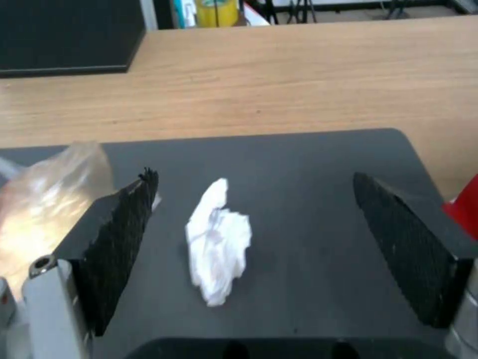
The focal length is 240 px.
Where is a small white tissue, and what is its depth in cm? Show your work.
Pixel: (218, 233)
Edges: (188, 245), (250, 238)
Apparent size = sqrt((250 - 188)^2 + (245 - 238)^2) = 62 px
Actual size: about 4.7 cm
Depth = focal length * actual size / apparent size = 240 * 4.7 / 62 = 18.2 cm
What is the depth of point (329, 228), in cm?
21.5
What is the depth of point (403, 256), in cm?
9.0
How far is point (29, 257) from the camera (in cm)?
15.8
